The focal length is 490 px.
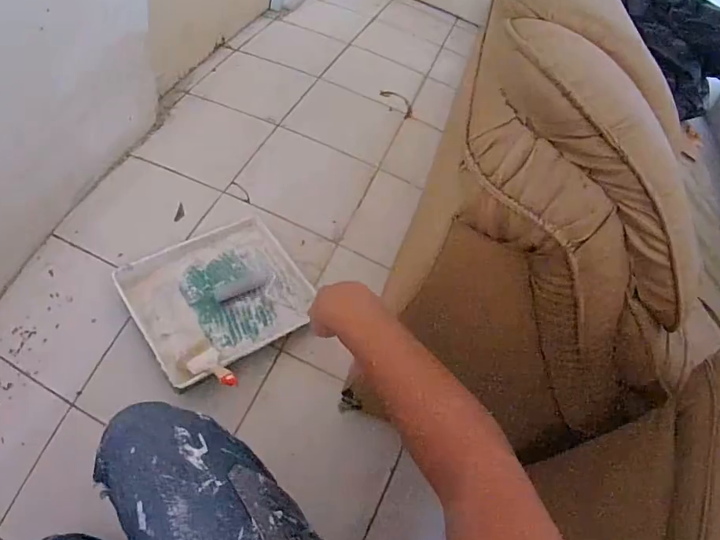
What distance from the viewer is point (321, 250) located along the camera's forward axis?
1093mm

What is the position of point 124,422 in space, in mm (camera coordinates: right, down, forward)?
(-243, 157, 444)

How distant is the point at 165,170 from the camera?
113.8 cm

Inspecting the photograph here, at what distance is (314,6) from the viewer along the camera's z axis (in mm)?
1856

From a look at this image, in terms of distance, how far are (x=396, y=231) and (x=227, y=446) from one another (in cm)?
82.2

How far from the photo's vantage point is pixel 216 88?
54.36 inches

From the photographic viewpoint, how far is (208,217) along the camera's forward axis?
1.08m

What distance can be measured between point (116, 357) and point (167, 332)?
0.375 ft

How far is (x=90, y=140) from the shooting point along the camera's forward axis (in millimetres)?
956

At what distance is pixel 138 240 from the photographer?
998mm

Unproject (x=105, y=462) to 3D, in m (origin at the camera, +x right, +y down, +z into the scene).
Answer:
(-0.267, 0.202, 0.431)

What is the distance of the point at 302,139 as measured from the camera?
51.75 inches

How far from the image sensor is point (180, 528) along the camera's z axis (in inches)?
15.15

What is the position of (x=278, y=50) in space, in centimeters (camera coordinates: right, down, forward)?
(-25.4, -79.0, 158.1)
